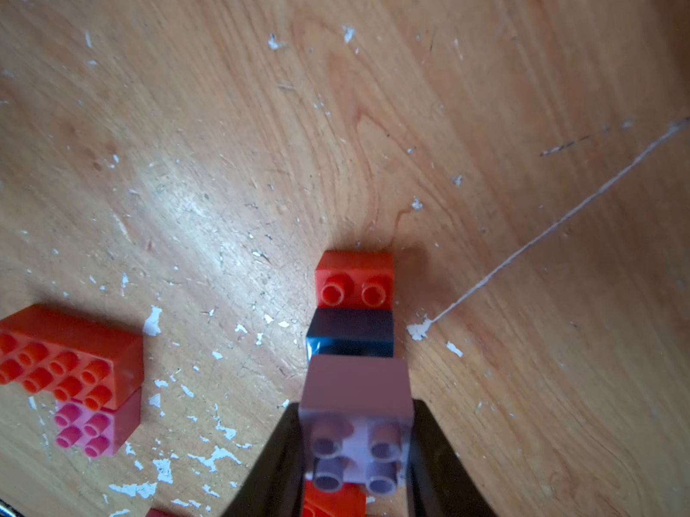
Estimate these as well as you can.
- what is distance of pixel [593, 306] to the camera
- 12.7 cm
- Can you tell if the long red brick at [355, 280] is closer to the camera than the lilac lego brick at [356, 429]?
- no
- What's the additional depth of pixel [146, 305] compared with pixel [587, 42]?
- 6.5 cm
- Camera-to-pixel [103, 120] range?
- 12.9 cm
